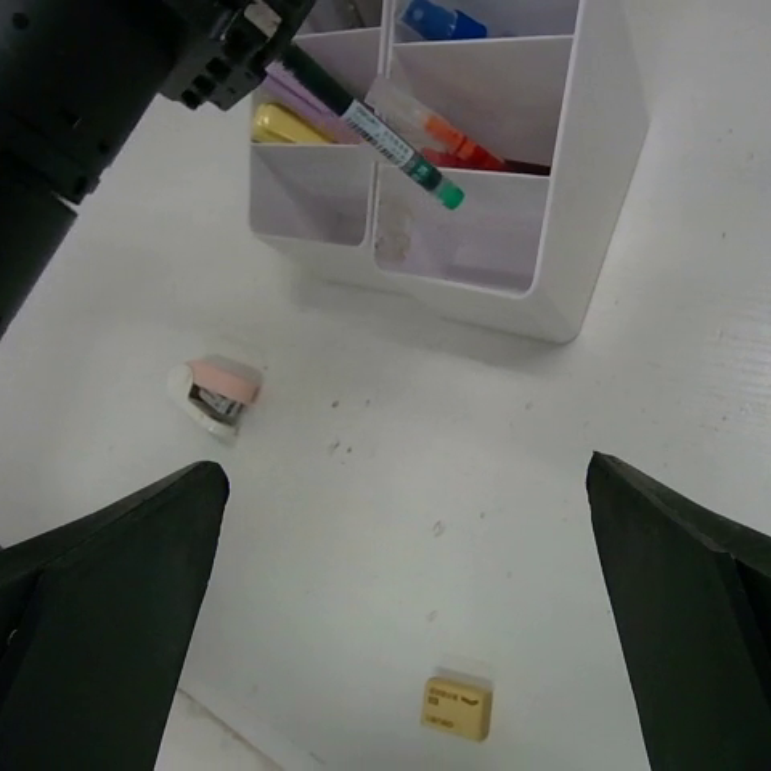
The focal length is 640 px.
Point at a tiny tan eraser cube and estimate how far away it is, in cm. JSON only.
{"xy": [458, 707], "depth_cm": 30.7}
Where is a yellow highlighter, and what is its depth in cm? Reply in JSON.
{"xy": [275, 124], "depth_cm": 35.4}
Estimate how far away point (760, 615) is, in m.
0.07
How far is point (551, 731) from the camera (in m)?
0.29
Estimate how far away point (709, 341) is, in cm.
30.5
